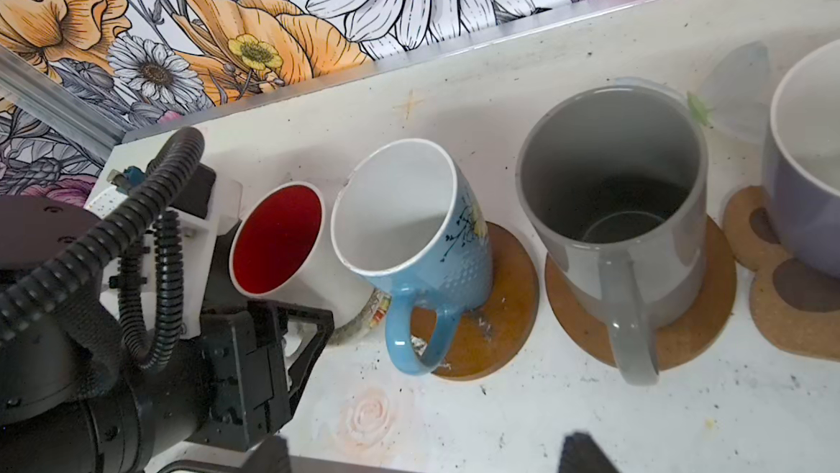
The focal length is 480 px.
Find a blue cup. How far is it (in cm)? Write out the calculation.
Pixel: (454, 271)
Edge pixels: (369, 155), (457, 324)
Span in the image = sqrt((457 - 369)**2 + (324 - 155)**2) = 191 px
Real span ~ 11.4 cm
Distance = focal length * real span / span in the image = 480 * 11.4 / 191 = 28.6 cm
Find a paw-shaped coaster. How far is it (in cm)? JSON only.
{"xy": [808, 318], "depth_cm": 25.3}
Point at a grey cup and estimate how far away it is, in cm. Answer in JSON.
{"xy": [668, 260], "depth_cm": 21.2}
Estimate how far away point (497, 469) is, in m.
0.290
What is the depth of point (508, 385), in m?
0.311
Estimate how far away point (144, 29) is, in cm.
59.2
